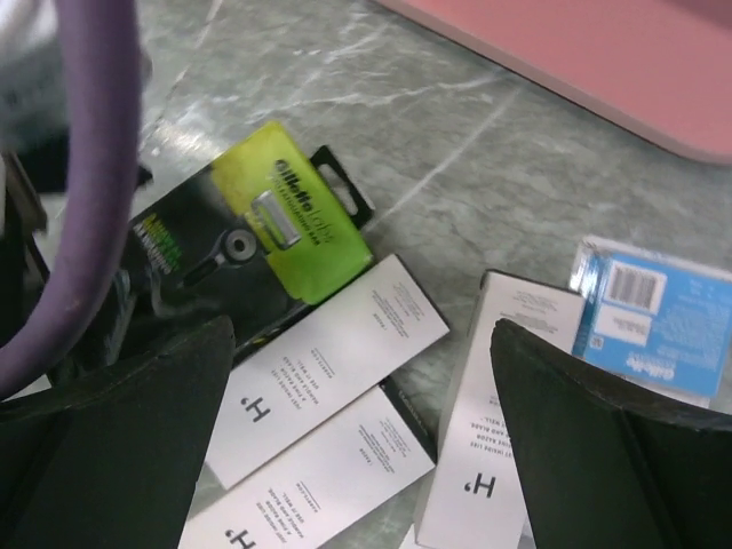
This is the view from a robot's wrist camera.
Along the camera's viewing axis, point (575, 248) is 29.3 centimeters out.
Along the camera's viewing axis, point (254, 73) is 31.0 centimeters out.
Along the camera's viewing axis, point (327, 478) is 26.1 centimeters out.
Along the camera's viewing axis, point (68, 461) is 7.1 centimeters out.
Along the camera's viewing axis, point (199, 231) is 25.3 centimeters out.
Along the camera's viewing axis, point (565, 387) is 8.9 centimeters out.
